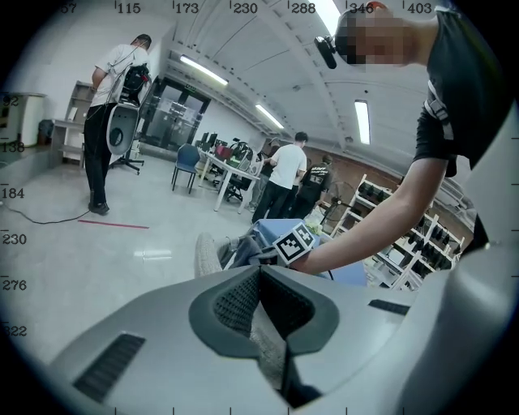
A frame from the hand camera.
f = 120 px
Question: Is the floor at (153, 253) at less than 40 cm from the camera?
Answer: no

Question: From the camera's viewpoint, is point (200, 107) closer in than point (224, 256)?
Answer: no

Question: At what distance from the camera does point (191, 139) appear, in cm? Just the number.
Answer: 406

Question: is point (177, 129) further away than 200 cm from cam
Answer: yes

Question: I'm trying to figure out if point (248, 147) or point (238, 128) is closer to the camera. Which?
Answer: point (248, 147)

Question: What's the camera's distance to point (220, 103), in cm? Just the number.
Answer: 393

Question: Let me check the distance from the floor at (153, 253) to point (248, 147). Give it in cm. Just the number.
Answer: 187

